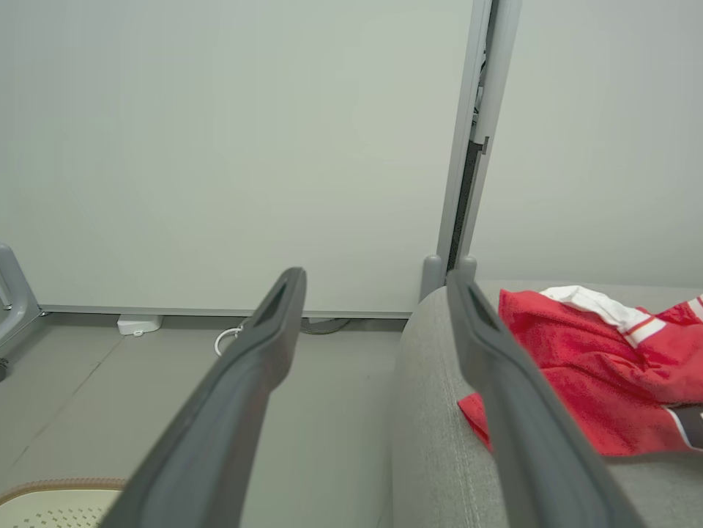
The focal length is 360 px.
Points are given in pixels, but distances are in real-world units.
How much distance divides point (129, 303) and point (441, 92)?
32.66 inches

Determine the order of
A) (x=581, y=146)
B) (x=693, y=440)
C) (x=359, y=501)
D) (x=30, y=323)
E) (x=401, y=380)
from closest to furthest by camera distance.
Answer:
(x=693, y=440), (x=401, y=380), (x=359, y=501), (x=581, y=146), (x=30, y=323)

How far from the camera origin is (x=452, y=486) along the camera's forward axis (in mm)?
278

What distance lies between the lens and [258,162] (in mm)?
691

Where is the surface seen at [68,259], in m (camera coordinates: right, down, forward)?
(-0.623, -0.011, 0.815)

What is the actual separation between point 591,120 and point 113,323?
1.18m

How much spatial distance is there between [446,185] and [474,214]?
3.64 inches

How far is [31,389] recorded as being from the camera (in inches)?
30.06

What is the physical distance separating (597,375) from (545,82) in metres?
0.55

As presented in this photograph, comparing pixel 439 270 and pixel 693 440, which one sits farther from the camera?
pixel 439 270

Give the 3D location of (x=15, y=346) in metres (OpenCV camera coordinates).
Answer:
(-0.794, 0.195, 0.867)

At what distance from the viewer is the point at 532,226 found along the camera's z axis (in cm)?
73.6

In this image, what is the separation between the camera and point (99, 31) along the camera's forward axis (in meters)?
0.59

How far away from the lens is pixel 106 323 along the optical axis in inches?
37.19

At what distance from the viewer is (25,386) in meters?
0.77

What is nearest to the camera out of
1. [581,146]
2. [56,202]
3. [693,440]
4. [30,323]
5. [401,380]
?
[693,440]

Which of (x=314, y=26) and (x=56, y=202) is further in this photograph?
(x=56, y=202)

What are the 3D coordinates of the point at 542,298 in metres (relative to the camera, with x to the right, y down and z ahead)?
(0.176, 0.032, 0.316)

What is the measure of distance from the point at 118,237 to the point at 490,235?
794mm

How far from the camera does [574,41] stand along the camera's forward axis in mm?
552

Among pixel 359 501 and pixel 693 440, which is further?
pixel 359 501

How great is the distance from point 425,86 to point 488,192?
9.47 inches

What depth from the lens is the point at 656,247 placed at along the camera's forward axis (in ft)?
2.43
